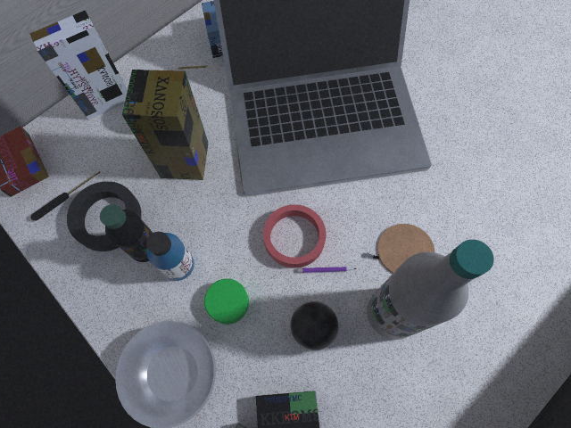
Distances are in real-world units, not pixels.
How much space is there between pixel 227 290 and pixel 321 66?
42.4 centimetres

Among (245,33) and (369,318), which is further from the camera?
(245,33)

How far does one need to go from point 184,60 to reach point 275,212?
367 mm

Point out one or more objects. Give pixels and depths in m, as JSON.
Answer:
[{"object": "laptop", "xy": [318, 92], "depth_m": 0.778}, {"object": "box", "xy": [167, 123], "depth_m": 0.571}, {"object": "bowl", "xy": [165, 374], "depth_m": 0.613}, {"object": "bottle", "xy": [169, 256], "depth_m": 0.584}]

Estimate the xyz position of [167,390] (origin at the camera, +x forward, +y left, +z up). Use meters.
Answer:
(0.606, 0.166, -0.248)

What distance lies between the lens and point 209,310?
627 mm

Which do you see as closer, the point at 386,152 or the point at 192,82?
the point at 386,152

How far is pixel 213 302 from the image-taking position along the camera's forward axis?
63.1cm

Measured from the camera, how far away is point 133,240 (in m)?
0.592

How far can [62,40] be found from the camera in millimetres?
618

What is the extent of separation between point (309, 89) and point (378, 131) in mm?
145

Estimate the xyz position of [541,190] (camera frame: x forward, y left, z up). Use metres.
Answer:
(0.720, -0.409, 0.038)

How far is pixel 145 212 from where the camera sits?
2.325 ft

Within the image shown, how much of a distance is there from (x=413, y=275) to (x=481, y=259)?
0.094 meters

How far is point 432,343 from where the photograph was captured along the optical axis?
63.4 cm

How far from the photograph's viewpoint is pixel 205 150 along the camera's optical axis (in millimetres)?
735

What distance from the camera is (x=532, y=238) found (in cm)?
69.1
